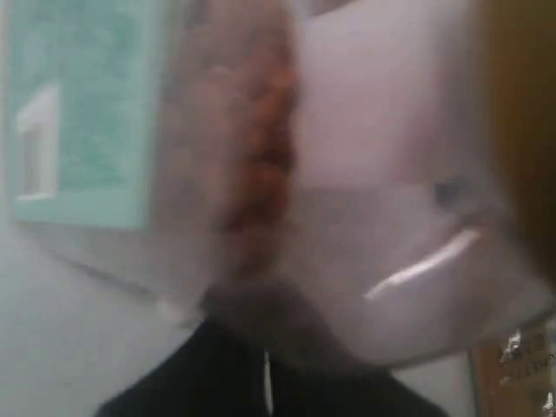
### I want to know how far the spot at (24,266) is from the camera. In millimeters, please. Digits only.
135

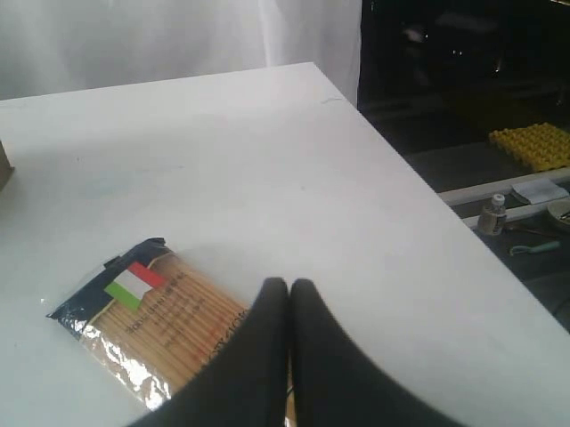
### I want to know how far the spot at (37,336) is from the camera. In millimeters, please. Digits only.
318

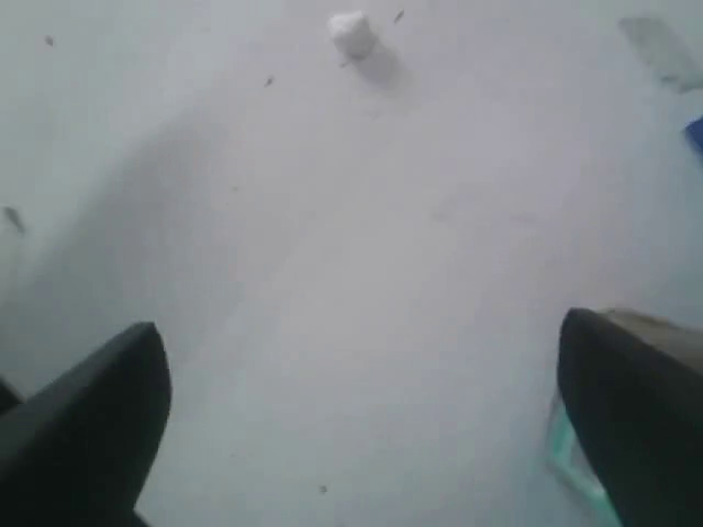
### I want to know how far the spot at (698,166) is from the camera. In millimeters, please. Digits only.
280

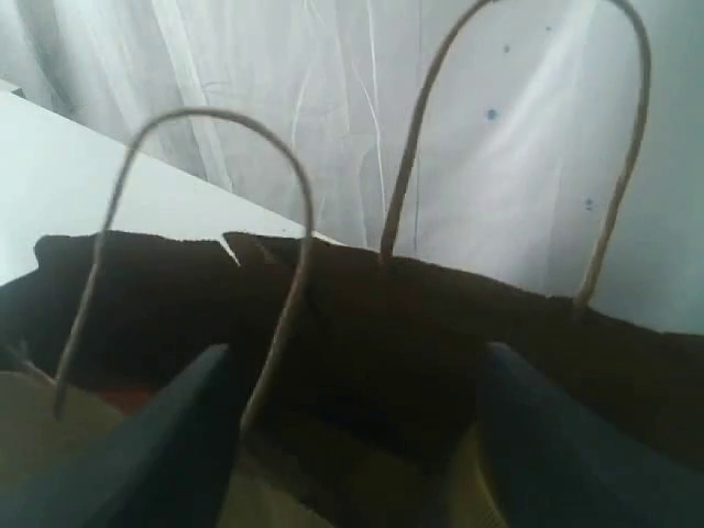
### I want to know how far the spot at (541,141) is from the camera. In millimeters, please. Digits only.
466

